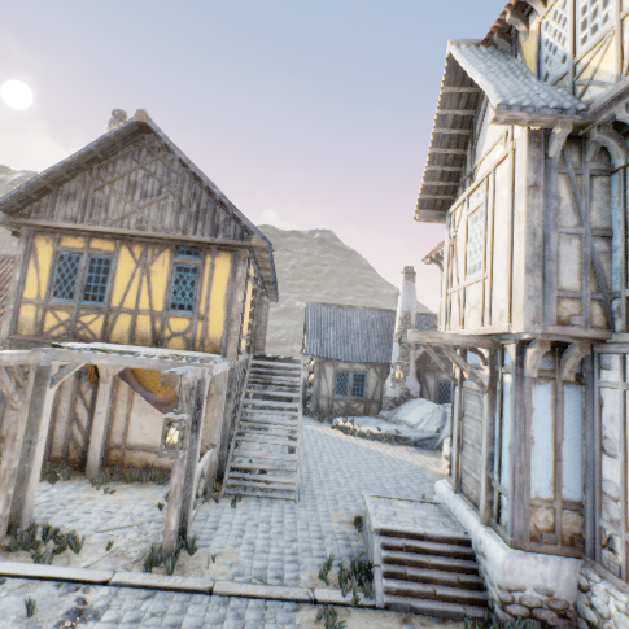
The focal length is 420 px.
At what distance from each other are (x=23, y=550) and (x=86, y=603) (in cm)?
182

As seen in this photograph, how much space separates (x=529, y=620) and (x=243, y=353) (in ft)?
27.5

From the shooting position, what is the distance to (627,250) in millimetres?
5645

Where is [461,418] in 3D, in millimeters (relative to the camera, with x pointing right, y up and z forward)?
(2869, -2011, 8511)

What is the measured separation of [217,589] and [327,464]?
24.1ft

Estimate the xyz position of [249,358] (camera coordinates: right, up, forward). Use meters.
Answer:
(-2.17, -1.40, 13.69)

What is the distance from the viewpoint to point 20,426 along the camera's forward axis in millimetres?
6654

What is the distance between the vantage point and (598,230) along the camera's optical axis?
19.4 feet

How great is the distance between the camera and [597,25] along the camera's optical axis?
5568 millimetres

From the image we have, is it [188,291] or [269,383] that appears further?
[269,383]

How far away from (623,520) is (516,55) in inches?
305

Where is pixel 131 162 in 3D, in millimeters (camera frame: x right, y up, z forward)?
(-4835, 4017, 10460)

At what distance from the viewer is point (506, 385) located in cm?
674

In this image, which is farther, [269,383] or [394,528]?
[269,383]

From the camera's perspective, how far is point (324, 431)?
18.3 metres

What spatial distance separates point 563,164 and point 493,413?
3.98 metres

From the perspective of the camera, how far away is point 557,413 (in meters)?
6.30

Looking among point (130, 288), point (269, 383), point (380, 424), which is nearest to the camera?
point (130, 288)

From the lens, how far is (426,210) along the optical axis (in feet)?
34.0

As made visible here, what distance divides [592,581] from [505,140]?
6.68 meters

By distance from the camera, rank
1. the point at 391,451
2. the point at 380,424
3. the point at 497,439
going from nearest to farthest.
the point at 497,439 → the point at 391,451 → the point at 380,424

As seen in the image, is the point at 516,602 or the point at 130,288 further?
the point at 130,288

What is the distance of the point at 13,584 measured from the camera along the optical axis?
5686mm
